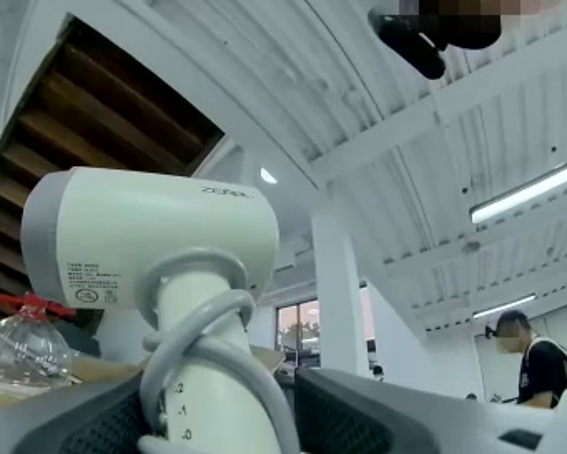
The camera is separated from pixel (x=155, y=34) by 1.05 m.
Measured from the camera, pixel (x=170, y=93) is 1.57 m away.
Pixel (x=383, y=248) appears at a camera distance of 3.10 m.
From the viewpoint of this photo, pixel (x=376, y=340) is 5.47 m away.
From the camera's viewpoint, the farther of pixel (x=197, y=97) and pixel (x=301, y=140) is pixel (x=301, y=140).
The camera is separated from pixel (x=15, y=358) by 0.29 m.
